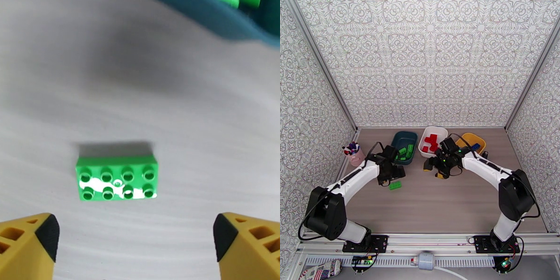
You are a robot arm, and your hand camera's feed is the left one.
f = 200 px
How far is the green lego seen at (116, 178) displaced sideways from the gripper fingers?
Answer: Left: 1.2 centimeters
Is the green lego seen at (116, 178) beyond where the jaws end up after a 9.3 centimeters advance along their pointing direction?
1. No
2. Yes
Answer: 1
